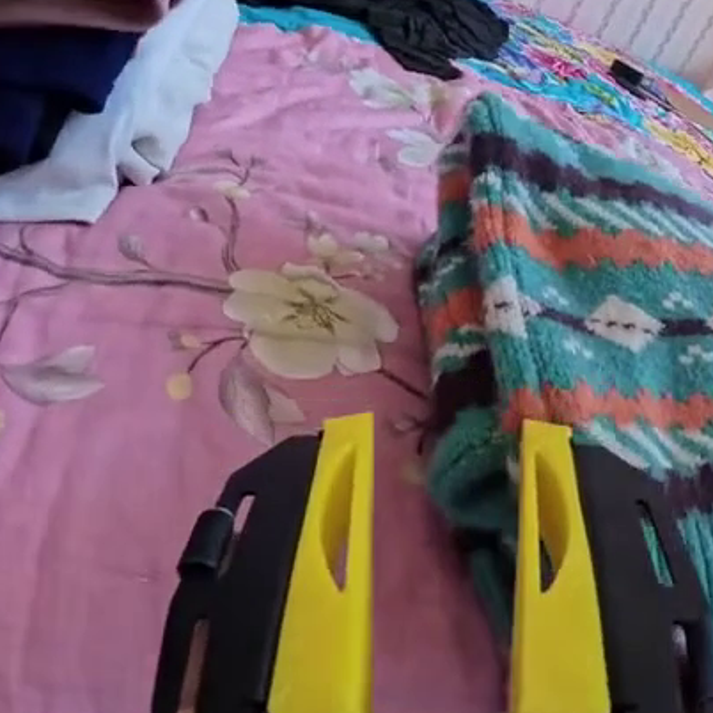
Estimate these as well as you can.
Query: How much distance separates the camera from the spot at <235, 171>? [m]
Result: Around 0.433m.
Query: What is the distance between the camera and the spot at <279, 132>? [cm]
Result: Around 49.7cm.
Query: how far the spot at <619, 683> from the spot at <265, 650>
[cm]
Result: Around 5.3cm.
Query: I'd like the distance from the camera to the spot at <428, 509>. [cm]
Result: Around 26.2cm.
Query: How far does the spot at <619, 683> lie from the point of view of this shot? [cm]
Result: Around 5.4cm.
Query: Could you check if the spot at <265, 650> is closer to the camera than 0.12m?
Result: Yes.
